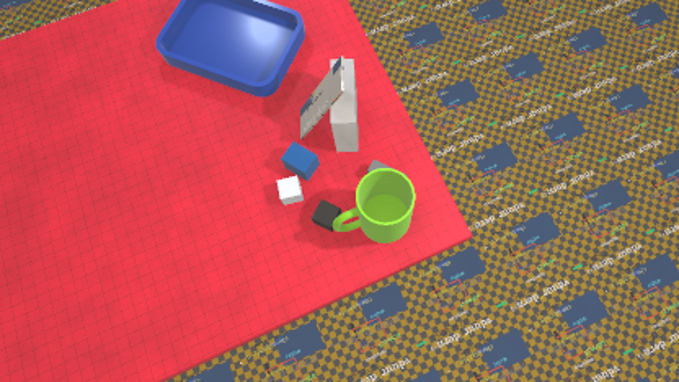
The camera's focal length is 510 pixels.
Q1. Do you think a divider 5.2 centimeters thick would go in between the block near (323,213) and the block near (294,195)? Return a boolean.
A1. False

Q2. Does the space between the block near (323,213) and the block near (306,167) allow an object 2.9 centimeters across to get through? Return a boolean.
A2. True

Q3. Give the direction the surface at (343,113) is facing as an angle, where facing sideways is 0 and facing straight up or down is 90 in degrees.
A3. 89

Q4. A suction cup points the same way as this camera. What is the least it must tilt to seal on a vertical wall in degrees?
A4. 72

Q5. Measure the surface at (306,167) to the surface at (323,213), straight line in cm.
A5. 6.9

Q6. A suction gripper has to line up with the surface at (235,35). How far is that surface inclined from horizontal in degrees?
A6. 0

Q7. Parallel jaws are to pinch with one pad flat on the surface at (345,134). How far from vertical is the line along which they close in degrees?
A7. 90

